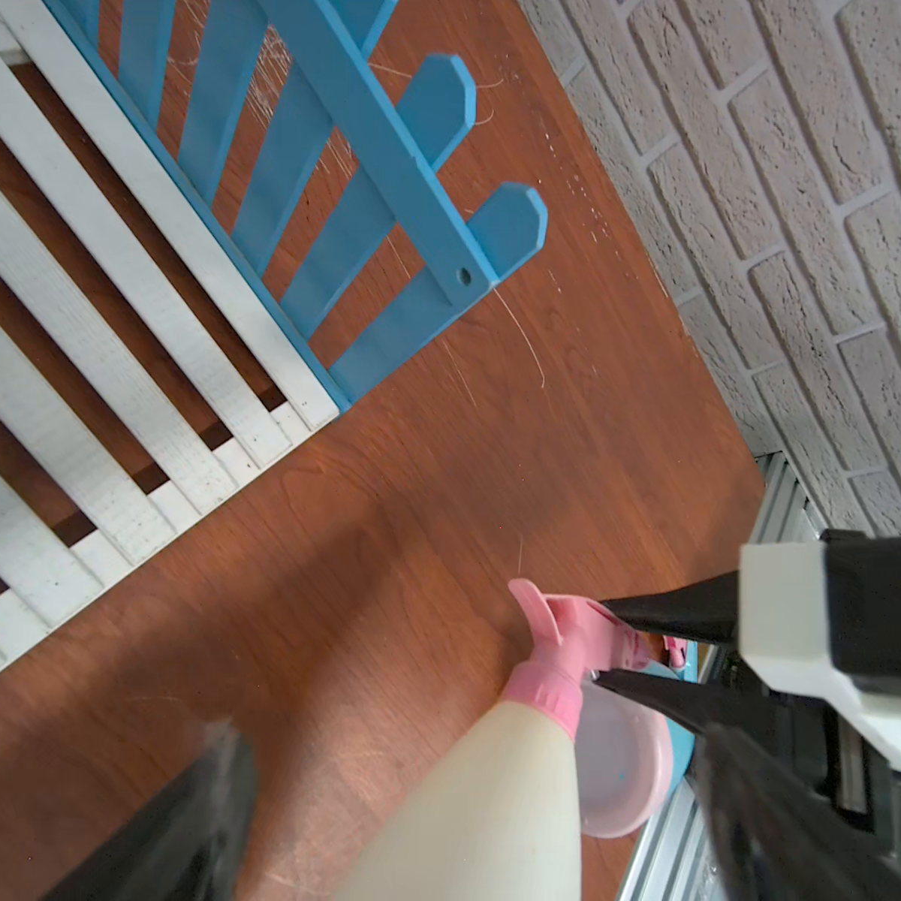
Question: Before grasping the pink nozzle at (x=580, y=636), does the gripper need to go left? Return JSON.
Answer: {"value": false}

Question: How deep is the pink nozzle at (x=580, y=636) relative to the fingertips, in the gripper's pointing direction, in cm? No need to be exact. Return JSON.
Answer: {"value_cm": 11}

